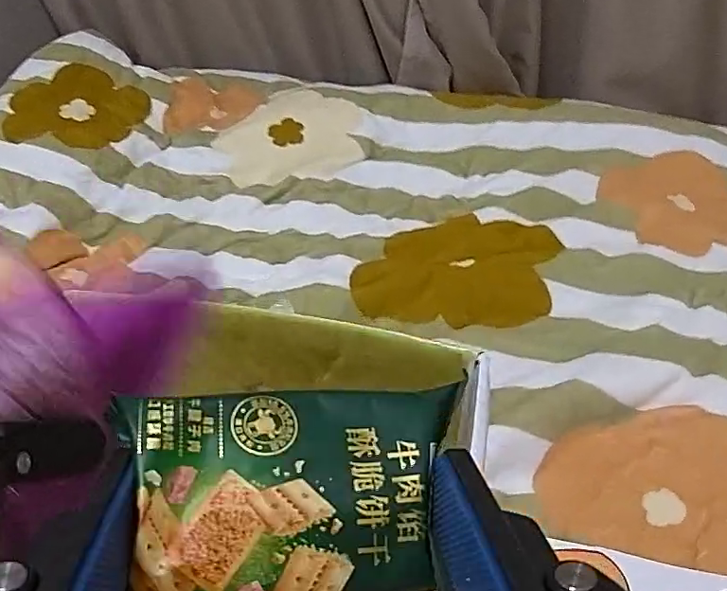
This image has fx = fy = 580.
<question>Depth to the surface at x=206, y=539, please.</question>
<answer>10.0 cm</answer>
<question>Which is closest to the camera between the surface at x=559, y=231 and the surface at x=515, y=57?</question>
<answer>the surface at x=559, y=231</answer>
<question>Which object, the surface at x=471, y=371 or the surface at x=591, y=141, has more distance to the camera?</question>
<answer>the surface at x=591, y=141</answer>
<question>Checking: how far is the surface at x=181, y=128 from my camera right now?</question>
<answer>109.0 cm</answer>
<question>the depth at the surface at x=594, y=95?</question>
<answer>114.7 cm</answer>
